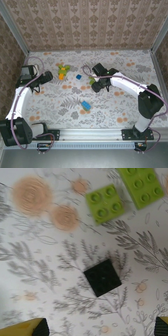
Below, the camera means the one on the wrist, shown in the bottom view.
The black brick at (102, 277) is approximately 30 millimetres in width.
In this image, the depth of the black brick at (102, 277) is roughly 165 millimetres.
